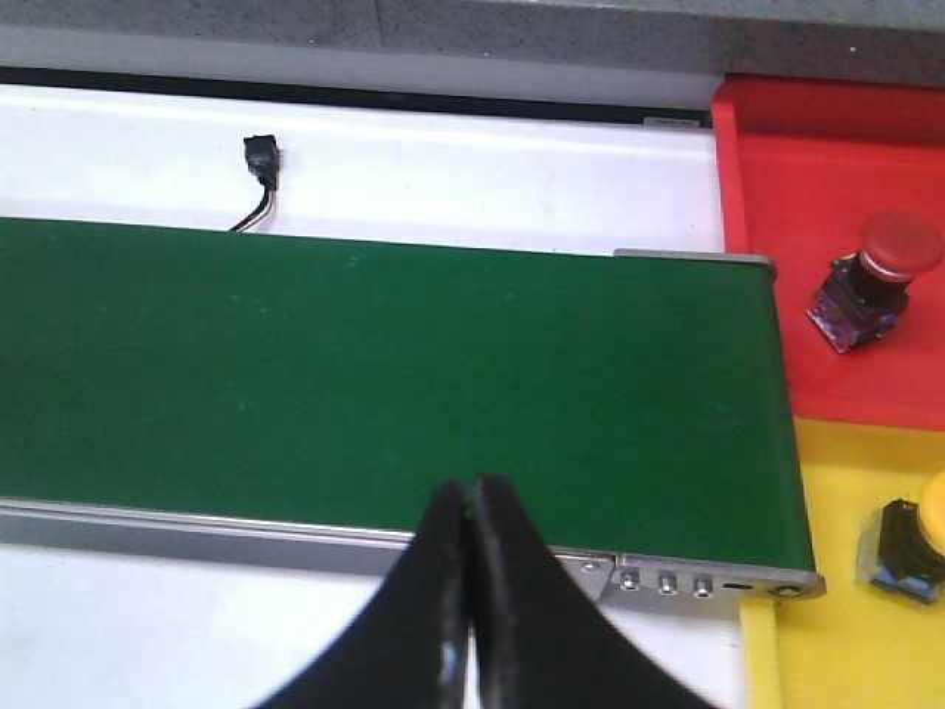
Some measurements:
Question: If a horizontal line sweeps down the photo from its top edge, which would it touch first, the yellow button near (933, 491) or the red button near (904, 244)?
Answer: the red button

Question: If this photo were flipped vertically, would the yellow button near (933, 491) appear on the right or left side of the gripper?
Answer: right

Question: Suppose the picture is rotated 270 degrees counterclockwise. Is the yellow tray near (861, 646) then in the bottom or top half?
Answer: bottom

